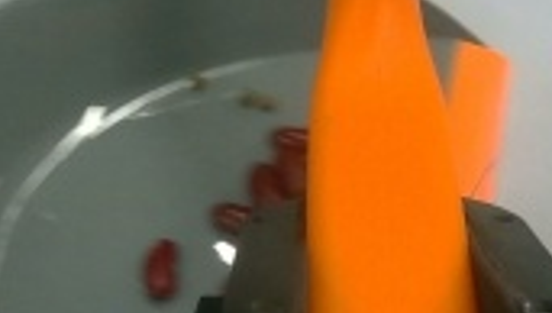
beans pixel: <256, 182>
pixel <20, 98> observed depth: 20.8 cm
